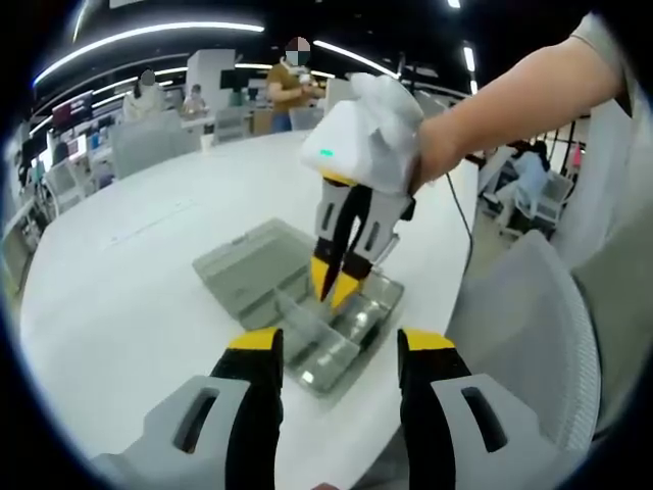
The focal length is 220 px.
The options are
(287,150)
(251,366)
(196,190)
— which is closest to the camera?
(251,366)

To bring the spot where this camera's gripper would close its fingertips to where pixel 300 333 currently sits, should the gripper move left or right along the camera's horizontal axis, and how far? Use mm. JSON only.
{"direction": "left", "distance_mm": 40}

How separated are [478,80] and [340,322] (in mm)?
6145

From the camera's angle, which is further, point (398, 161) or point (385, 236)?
point (385, 236)

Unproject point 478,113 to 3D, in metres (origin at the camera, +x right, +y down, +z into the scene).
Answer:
(0.129, -0.113, 0.141)

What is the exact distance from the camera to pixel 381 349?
0.761ft

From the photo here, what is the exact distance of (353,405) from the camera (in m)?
0.173

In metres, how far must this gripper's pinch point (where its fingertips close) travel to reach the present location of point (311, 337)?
0.130

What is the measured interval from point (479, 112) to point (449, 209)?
0.485 metres

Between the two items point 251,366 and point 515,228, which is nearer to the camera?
point 251,366

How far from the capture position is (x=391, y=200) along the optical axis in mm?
168

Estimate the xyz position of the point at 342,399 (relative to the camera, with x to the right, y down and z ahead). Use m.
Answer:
(0.007, 0.166, 0.178)

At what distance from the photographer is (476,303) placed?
27.6cm

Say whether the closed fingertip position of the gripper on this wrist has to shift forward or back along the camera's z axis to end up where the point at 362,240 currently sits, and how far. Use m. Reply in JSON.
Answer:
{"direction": "forward", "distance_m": 0.062}

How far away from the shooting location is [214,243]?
0.348m

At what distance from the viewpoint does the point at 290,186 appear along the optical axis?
57.3 centimetres

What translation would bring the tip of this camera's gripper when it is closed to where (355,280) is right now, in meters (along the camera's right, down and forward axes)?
(0.020, -0.013, 0.070)

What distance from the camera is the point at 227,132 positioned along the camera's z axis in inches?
96.73

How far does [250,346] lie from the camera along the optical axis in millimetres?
84

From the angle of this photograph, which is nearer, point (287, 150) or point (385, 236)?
point (385, 236)

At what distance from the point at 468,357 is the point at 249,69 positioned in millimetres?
4700

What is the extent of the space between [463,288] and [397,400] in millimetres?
244

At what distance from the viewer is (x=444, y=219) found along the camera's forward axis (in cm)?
51.7

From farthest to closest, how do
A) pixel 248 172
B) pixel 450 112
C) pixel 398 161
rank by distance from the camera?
pixel 248 172, pixel 450 112, pixel 398 161

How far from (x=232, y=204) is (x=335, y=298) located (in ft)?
1.240

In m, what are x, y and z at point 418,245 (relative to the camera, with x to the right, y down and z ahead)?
(0.165, 0.014, 0.412)

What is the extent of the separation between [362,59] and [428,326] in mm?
5579
